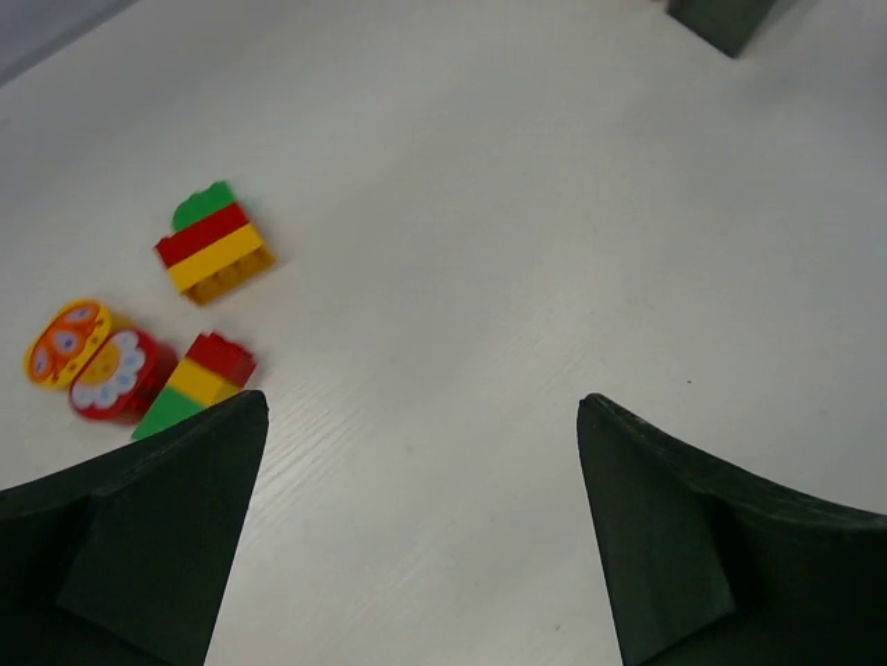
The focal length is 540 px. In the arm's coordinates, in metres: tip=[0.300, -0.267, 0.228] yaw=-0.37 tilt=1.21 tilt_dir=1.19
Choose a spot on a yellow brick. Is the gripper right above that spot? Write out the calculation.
Yellow brick: pixel (191, 380)
Spot straight below the gripper: (426, 473)
Offset right in the image ≈ -0.145 m
Offset up in the image ≈ 0.052 m
Image right, in the arm's axes = (cos(yaw), sin(yaw)) = (cos(-0.37), sin(-0.37)) = (0.932, -0.362)
Image up, in the arm's axes = (-sin(yaw), cos(yaw)) = (0.362, 0.932)
Move = offset right * image right + offset up * image up = -0.145 * (0.932, -0.362) + 0.052 * (0.362, 0.932) = (-0.116, 0.101) m
Target = tip + move = (0.300, -0.267) + (-0.116, 0.101) = (0.184, -0.166) m
Distance to move = sqrt((-0.116)^2 + 0.101^2) = 0.154 m
Lined up (within 0.02 m)? 0.154 >= 0.02, so no
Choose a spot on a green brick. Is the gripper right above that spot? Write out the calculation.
Green brick: pixel (201, 204)
Spot straight below the gripper: (426, 473)
Offset right in the image ≈ -0.153 m
Offset up in the image ≈ 0.174 m
Image right, in the arm's axes = (cos(yaw), sin(yaw)) = (cos(-0.37), sin(-0.37)) = (0.932, -0.362)
Image up, in the arm's axes = (-sin(yaw), cos(yaw)) = (0.362, 0.932)
Move = offset right * image right + offset up * image up = -0.153 * (0.932, -0.362) + 0.174 * (0.362, 0.932) = (-0.080, 0.218) m
Target = tip + move = (0.300, -0.267) + (-0.080, 0.218) = (0.220, -0.049) m
Distance to move = sqrt((-0.080)^2 + 0.218^2) = 0.232 m
Lined up (within 0.02 m)? 0.232 >= 0.02, so no
